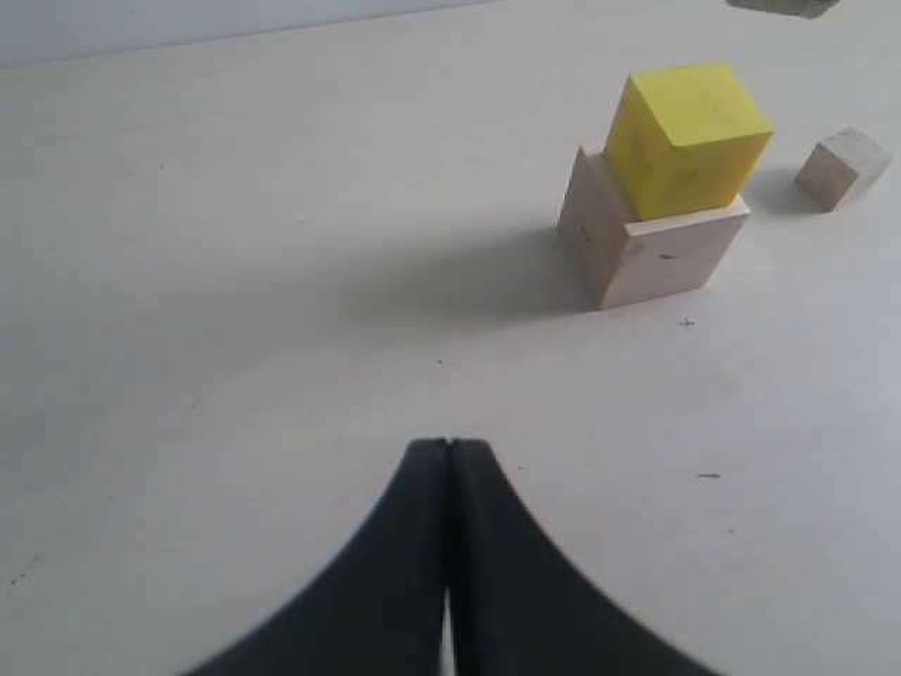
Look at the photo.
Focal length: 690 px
For the yellow cube @ (690, 134) versus the medium grainy wood cube @ (846, 162), the deeper object is the medium grainy wood cube.
For the yellow cube @ (690, 134), the width is 9.3 cm.
